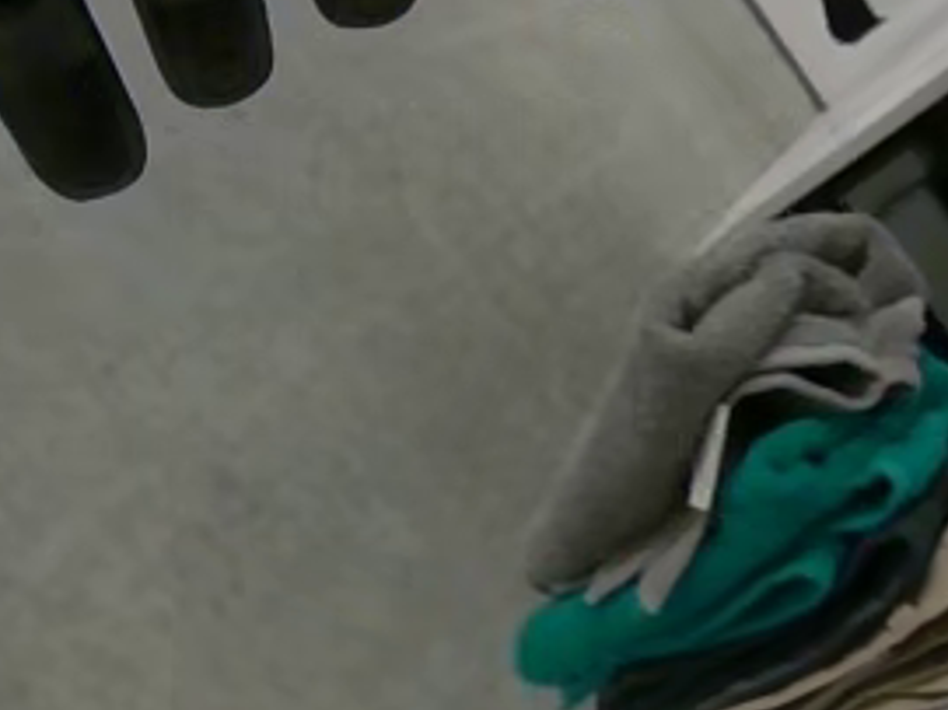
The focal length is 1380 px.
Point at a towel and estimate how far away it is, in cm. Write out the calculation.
Location: (816, 480)
Opposite edges: (719, 500), (804, 611)
Size in pixels = √((804 - 719)² + (611 - 500)²) = 140 px
True size ≈ 6.2 cm
Depth = focal length × true size / size in pixels = 1380 × 6.2 / 140 = 61.1 cm
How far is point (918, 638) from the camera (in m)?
0.59
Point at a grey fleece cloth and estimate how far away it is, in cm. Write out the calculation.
Location: (771, 278)
Opposite edges: (543, 509), (868, 222)
Size in pixels = √((868 - 543)² + (509 - 222)²) = 434 px
True size ≈ 21.0 cm
Depth = focal length × true size / size in pixels = 1380 × 21.0 / 434 = 66.8 cm
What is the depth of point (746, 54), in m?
2.50
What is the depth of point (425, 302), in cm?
130.8
